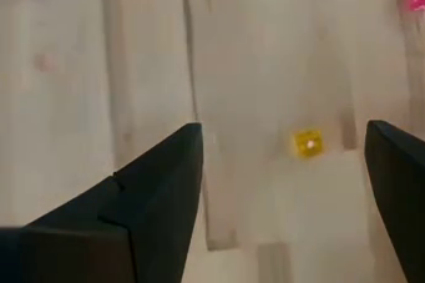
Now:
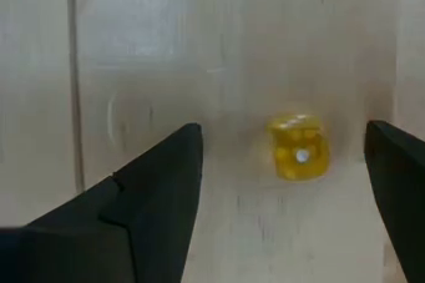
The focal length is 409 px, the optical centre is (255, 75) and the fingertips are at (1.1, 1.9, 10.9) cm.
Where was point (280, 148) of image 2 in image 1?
[298, 141]
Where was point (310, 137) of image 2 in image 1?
[313, 135]
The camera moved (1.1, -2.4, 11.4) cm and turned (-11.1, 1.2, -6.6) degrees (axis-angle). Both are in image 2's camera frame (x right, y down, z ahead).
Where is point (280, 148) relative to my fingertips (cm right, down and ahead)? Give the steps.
In image 1: (298, 141)
Lens distortion: small
With the camera's turn undone = (298, 141) rotated by (11.1, -1.2, 6.6) degrees = (286, 65)
Parallax in y = 65 - 148 = -83 px
Pixels from centre = 65 - 75 = -10 px
Depth = (focal length * move down - pixels from centre * move ahead) / parallax = (409 * (-2.4) - (-10) * 11.4) / (-83) = (-981.6 - (-114)) / (-83) = -867.6 / (-83) = 10.5 cm
Right of the camera = (x - centre x) * depth / focal length = (280 - 255) * 10.5 / 409 = 0.6 cm
Down from the camera = (y - centre y) * depth / focal length = (148 - 75) * 10.5 / 409 = 1.9 cm
Offset = (right, down, depth) - fingertips = (0.6, 1.9, 10.5) - (1.1, 1.9, 10.9) = (-0.5, 0.0, -0.4) cm
Between the fingers? yes
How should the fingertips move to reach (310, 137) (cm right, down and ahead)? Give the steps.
In image 1: (313, 135)
Lens distortion: small
With the camera's turn undone = (313, 135) rotated by (11.1, -1.2, 6.6) degrees = (301, 61)
Parallax in y = 61 - 137 = -76 px
Pixels from centre = 61 - 75 = -14 px
Depth = (focal length * move down - pixels from centre * move ahead) / parallax = (409 * (-2.4) - (-14) * 11.4) / (-76) = (-981.6 - (-159.6)) / (-76) = -822 / (-76) = 10.8 cm
Right of the camera = (x - centre x) * depth / focal length = (310 - 255) * 10.8 / 409 = 1.5 cm
Down from the camera = (y - centre y) * depth / focal length = (137 - 75) * 10.8 / 409 = 1.6 cm
Offset = (right, down, depth) - fingertips = (1.5, 1.6, 10.8) - (1.1, 1.9, 10.9) = (0.4, -0.3, -0.1) cm
Between the fingers? yes
